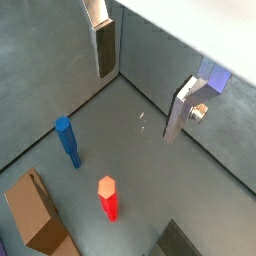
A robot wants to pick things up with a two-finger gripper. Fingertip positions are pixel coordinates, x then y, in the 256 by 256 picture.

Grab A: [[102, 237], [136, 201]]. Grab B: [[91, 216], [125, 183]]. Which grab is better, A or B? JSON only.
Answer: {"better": "B", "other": "slips"}

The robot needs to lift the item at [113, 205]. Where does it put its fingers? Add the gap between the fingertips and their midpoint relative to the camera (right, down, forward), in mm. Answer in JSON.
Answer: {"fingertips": [[92, 205], [124, 192]], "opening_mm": 45, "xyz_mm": [-22, 72, 215]}

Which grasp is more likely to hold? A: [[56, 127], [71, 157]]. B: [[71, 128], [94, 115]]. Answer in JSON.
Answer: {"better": "A", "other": "finger_hits_object"}

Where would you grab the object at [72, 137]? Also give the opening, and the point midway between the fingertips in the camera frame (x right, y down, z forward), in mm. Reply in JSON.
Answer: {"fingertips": [[55, 146], [80, 130]], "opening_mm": 44, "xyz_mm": [-95, 12, 261]}

